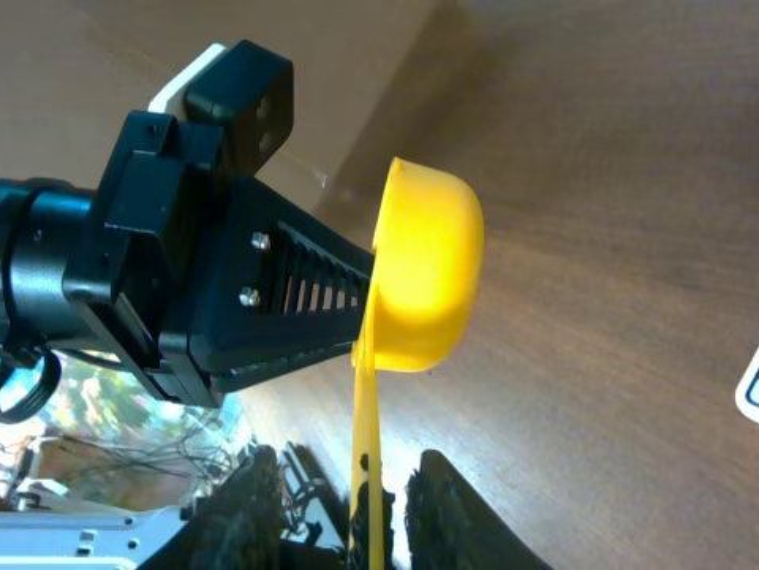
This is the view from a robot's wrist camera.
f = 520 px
1. Is my end effector aligned on the yellow scoop inside 1 cm? (Y/N)
N
2. Tool tip moves 10 cm along its heading. Still short of the yellow scoop afterwards? (Y/N)
N
